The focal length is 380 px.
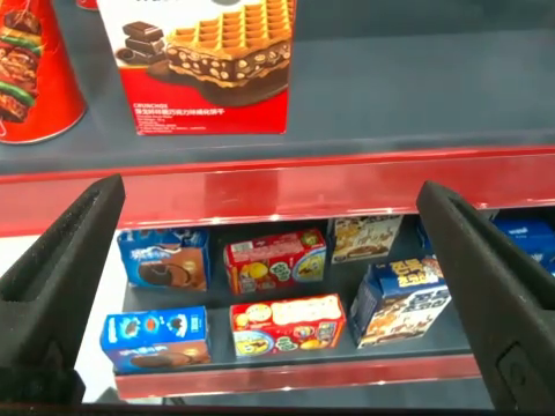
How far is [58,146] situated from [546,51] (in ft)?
1.17

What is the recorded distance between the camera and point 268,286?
0.57 metres

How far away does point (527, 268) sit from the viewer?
0.09 m

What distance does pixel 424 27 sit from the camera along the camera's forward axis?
0.32m

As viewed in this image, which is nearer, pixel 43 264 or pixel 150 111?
pixel 43 264

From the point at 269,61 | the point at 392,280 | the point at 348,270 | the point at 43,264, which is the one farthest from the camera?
the point at 348,270

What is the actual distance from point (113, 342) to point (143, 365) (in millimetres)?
57

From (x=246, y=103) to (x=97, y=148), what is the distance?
0.307 feet

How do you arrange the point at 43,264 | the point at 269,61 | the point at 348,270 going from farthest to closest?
the point at 348,270, the point at 269,61, the point at 43,264

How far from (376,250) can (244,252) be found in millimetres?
216

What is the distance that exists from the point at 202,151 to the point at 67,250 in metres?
0.14

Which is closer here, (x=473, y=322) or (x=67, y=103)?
(x=473, y=322)

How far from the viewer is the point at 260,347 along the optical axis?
48.9 cm

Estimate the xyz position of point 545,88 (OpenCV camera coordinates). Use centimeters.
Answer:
(18.0, -8.1, 27.3)

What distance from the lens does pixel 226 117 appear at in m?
0.22

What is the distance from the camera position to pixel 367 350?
0.52 m

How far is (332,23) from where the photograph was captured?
0.32 metres

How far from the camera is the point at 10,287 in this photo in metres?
0.07

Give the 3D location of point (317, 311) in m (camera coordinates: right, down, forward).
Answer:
(0.049, 0.129, 0.476)

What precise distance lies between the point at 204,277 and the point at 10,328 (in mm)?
499

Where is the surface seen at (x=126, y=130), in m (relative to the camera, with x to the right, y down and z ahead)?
(-0.095, -0.049, 0.230)

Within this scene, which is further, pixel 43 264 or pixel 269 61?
pixel 269 61

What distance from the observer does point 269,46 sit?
0.19 m
